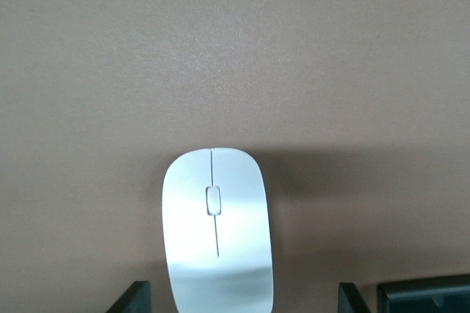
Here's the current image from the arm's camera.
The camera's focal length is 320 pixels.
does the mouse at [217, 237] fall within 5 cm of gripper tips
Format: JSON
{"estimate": true}
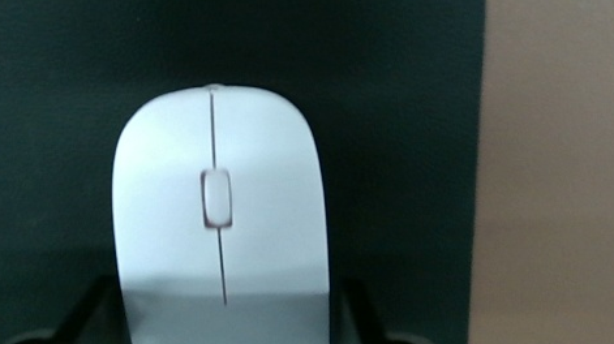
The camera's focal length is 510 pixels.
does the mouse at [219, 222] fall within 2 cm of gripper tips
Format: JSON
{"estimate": false}
